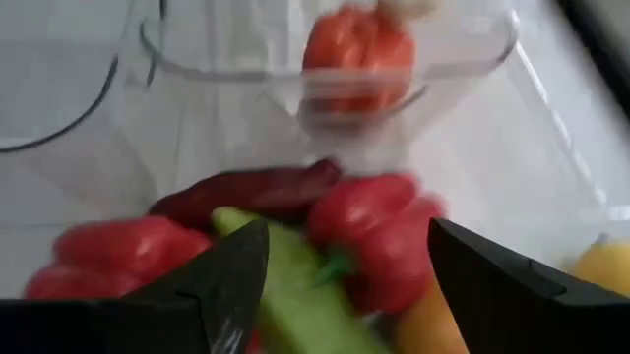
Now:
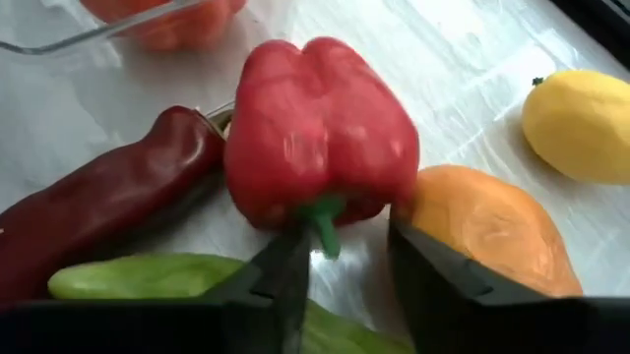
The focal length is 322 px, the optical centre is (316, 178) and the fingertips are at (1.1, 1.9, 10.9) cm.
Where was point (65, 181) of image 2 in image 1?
[253, 174]
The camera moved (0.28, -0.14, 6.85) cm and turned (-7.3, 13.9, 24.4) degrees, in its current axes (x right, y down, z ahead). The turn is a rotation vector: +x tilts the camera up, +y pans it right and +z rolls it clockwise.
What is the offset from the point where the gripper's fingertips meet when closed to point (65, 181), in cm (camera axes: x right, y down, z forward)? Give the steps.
Same point in image 1: (253, 174)
Lens distortion: small
Without the rotation = (253, 174) rotated by (7.3, -13.9, -24.4) degrees = (163, 178)
Shift in x = 163 - 65 = 98 px
Pixels from centre = 163 - 316 = -153 px
Depth = (focal length * move right - pixels from centre * move ahead) / shift = (322 * 0.28 - (-153) * 6.85) / 98 = (90.16 - (-1048.05)) / 98 = 1138.21 / 98 = 11.6 cm
Right of the camera: about -9.2 cm
Down from the camera: about 0.1 cm
From the fingertips = (right, down, depth) - fingertips = (-9.2, 0.1, 11.6) - (1.1, 1.9, 10.9) = (-10.3, -1.8, 0.7) cm
Would closing now pinch that exact spot? no
